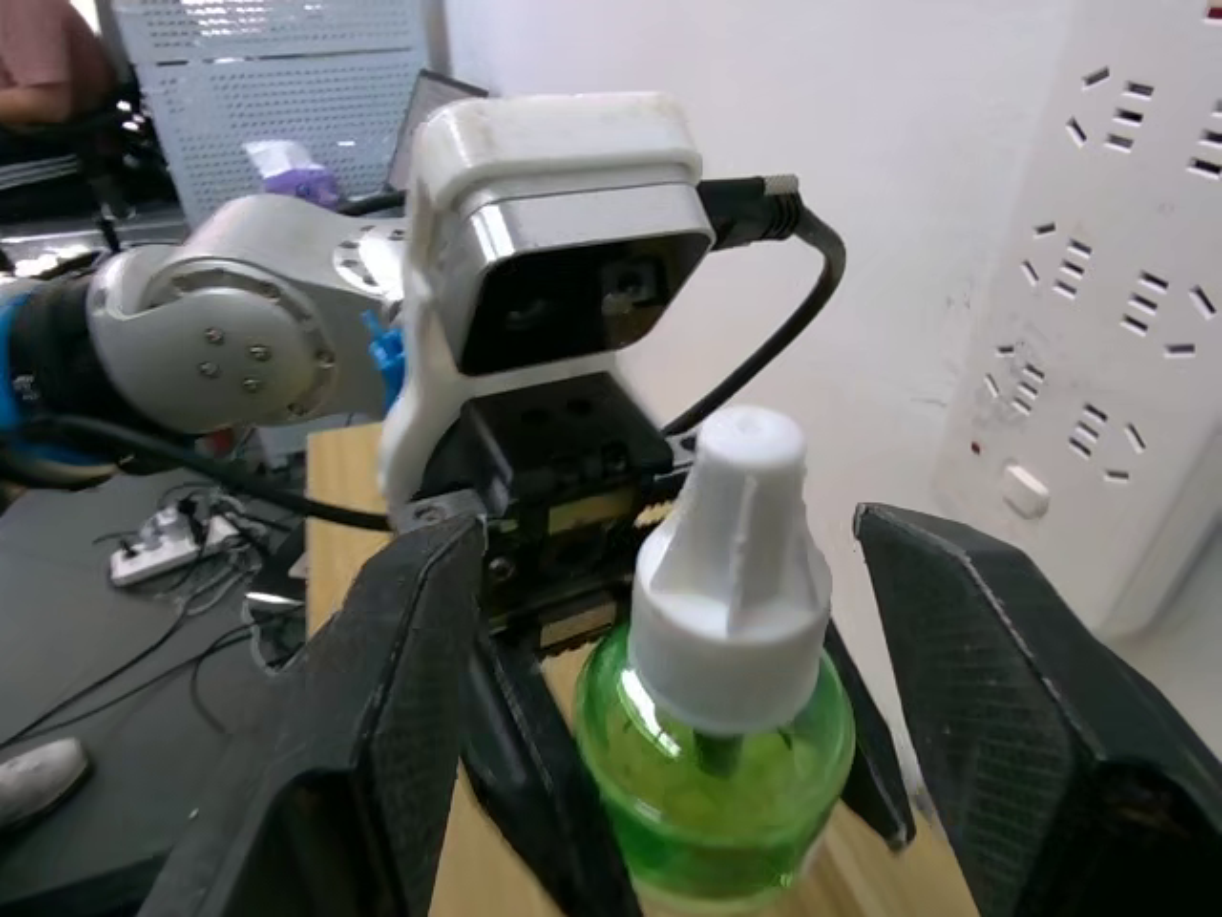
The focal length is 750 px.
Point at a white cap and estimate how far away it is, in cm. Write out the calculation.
Position in the image: (732, 593)
Opposite edges: (639, 561), (828, 580)
Size in pixels = sqrt((828 - 639)**2 + (580 - 561)**2) = 190 px
Actual size ~ 2.7 cm
Depth = focal length * actual size / size in pixels = 750 * 2.7 / 190 = 10.7 cm
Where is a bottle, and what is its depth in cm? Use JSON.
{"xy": [711, 715], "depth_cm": 10.7}
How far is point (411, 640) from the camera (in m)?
0.072
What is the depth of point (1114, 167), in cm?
18.9
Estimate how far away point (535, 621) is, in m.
0.159
